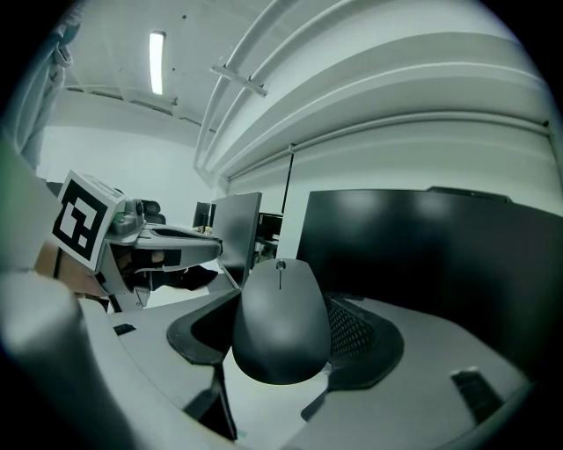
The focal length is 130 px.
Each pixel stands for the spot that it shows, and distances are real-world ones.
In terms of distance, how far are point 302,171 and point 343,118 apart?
459mm

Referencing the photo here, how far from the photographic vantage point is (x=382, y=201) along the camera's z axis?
159 millimetres

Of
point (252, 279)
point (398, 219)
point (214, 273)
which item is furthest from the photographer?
point (214, 273)

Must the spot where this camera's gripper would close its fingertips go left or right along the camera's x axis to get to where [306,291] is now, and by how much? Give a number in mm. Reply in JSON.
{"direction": "right", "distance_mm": 23}

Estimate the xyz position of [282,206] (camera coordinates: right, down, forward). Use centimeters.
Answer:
(-0.2, -16.1, 107.8)

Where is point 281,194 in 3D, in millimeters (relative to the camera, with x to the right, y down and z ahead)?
(-17, -265, 1113)

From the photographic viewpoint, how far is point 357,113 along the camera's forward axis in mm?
549

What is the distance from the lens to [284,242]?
1.005 m

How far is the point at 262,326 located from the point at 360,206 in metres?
0.194

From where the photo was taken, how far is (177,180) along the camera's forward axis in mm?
2198

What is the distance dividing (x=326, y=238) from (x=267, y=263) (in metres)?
0.139

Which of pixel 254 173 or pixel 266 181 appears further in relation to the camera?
pixel 254 173

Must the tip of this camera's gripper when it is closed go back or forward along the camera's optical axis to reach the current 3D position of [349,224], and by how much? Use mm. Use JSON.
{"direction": "forward", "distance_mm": 85}

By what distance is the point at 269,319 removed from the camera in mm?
63

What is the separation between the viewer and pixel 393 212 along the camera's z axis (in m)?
0.145

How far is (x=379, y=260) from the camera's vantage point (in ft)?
0.494

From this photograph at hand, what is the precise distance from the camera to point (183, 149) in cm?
219.3

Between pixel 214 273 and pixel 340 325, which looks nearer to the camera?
pixel 340 325

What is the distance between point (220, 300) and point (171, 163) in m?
3.278

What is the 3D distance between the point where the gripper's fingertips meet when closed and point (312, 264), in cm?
14.0

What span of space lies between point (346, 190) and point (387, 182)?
1.717ft

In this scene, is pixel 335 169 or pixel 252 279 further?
pixel 335 169

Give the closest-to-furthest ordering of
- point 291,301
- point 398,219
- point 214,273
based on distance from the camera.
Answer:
point 291,301 → point 398,219 → point 214,273

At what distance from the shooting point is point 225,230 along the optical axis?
1.815 feet

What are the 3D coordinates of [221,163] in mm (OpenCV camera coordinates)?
(-1065, -1084, 2051)

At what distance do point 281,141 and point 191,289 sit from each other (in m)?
1.176

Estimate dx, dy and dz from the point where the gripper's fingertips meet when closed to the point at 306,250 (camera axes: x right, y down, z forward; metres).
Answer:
(0.052, -0.007, 0.142)
